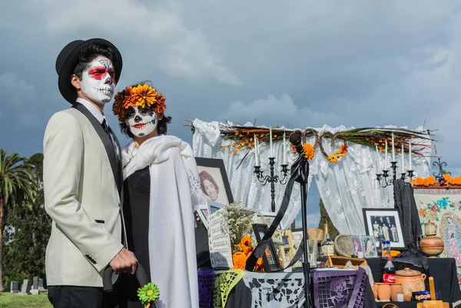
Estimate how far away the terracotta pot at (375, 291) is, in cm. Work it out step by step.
Endpoints: (375, 282), (375, 300)
Real size ≈ 16.0 cm
Size in the image = 300 − 282 = 18 px
Focal length ≈ 510 px
Distance from the camera = focal length × real size ÷ size in the image = 510 × 16.0 ÷ 18 = 453.3 cm
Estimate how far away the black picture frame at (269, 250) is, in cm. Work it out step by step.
Endpoints: (259, 223), (273, 271)
Real size ≈ 32.9 cm
Size in the image = √((273 − 259)² + (271 − 223)²) = 50 px
Distance from the camera = focal length × real size ÷ size in the image = 510 × 32.9 ÷ 50 = 335.6 cm
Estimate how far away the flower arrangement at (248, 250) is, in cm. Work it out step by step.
Endpoints: (244, 235), (244, 270)
Real size ≈ 22.8 cm
Size in the image = 270 − 235 = 35 px
Distance from the camera = focal length × real size ÷ size in the image = 510 × 22.8 ÷ 35 = 332.2 cm
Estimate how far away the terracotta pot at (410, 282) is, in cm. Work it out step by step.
Endpoints: (407, 268), (407, 300)
Real size ≈ 30.6 cm
Size in the image = 300 − 268 = 32 px
Distance from the camera = focal length × real size ÷ size in the image = 510 × 30.6 ÷ 32 = 487.7 cm
